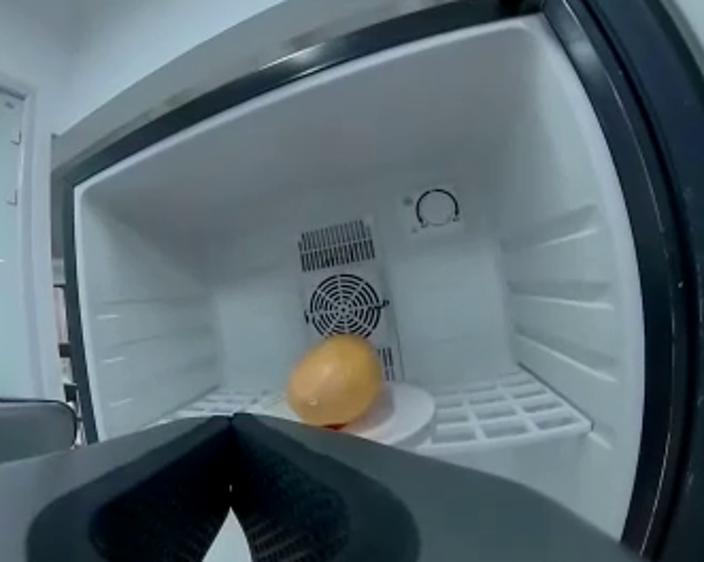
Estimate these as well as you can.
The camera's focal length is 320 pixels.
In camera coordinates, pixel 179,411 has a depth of 297 mm.
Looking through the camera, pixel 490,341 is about 369 mm away.
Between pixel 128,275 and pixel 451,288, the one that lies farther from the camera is pixel 451,288.
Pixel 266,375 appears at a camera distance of 408 mm.
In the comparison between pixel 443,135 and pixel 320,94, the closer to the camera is pixel 320,94.
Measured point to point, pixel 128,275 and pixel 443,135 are 320 mm apart.
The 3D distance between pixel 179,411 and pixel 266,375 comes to 131 mm.
